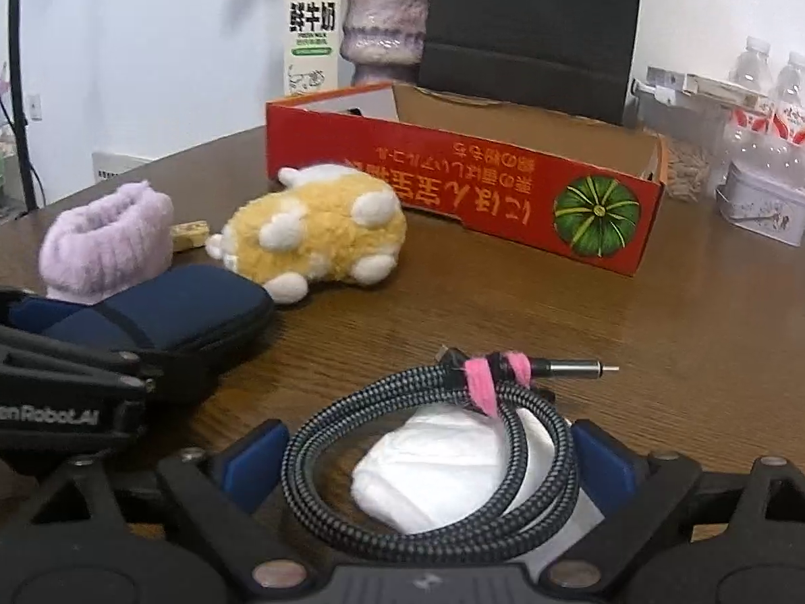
Would you mind estimating how wide the green fruit is? No need to be exact.
5 cm

